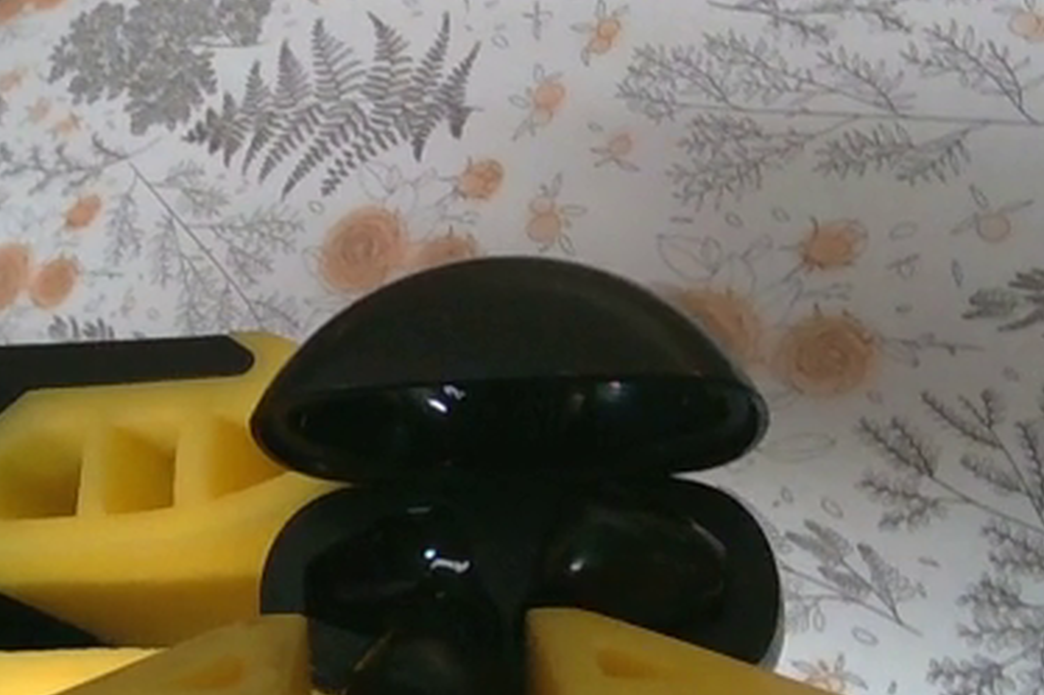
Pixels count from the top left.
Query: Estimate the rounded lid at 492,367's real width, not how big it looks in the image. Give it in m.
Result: about 0.02 m
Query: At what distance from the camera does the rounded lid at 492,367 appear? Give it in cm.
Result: about 9 cm
